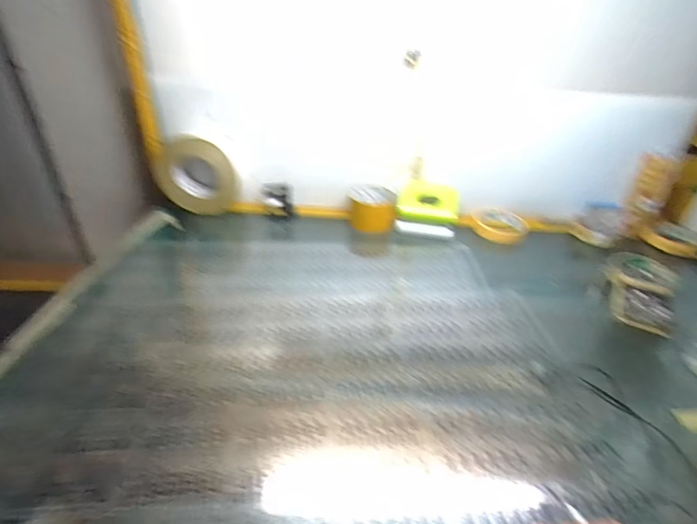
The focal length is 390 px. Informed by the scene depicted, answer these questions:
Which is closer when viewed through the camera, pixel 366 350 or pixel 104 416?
pixel 104 416

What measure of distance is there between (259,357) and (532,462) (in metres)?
0.29

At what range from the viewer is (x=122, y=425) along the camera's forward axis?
1.212ft

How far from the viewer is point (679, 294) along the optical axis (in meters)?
0.52

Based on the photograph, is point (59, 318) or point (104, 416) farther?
point (59, 318)

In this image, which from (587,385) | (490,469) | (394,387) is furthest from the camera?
(587,385)

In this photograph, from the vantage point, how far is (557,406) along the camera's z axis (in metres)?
0.58

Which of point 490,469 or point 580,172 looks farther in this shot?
point 580,172

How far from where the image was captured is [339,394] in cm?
40.5

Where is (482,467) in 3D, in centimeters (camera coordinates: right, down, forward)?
(11.9, 18.1, 34.7)

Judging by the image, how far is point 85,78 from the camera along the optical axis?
728 mm

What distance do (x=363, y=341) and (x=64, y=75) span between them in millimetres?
731

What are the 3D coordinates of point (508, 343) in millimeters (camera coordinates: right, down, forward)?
(195, 99, 477)

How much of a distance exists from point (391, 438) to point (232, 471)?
145 mm

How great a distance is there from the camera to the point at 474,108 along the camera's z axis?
3.107ft

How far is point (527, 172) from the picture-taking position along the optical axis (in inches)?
34.49

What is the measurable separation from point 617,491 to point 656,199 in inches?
21.61

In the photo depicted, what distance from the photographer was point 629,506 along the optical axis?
322mm

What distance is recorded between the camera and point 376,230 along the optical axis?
2.351 ft

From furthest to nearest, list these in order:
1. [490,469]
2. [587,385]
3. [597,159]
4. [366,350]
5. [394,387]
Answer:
[597,159] → [587,385] → [366,350] → [394,387] → [490,469]

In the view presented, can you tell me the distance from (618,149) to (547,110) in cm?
17.5

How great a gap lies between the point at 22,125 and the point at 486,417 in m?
1.02

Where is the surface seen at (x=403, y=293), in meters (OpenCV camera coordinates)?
(0.078, 0.045, 0.557)
